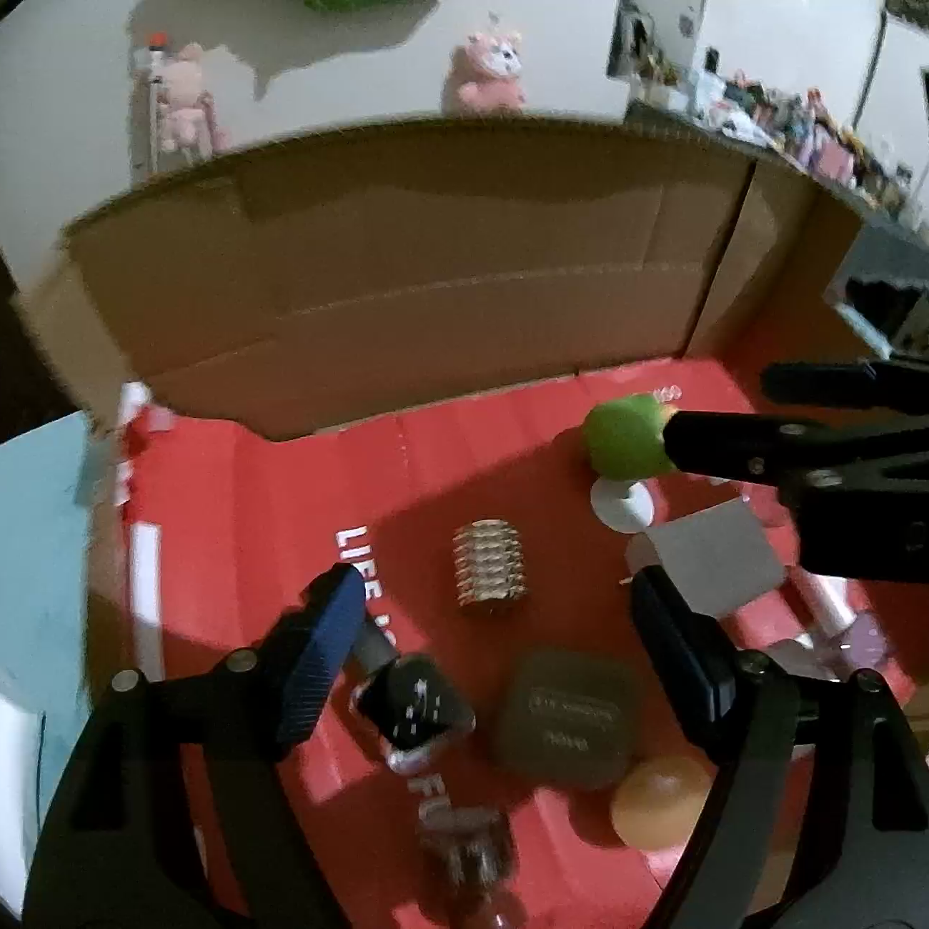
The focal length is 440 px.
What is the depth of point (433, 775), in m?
0.12
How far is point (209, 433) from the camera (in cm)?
16.3
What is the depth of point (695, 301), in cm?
21.5
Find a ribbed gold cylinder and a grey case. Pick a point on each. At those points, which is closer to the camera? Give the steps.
Ribbed gold cylinder: at (491, 568), depth ~ 14.9 cm
Grey case: at (565, 719), depth ~ 12.3 cm
Comparison: 12.3 < 14.9
Answer: grey case
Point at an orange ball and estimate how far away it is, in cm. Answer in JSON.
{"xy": [661, 801], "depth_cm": 10.6}
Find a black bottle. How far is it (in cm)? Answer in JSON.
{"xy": [413, 701], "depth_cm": 12.3}
